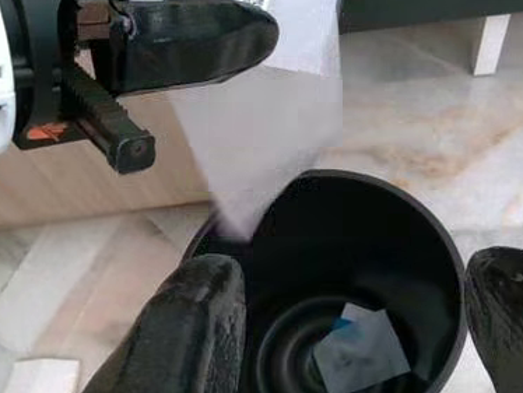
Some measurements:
the small grey scrap real width (millimetres): 116
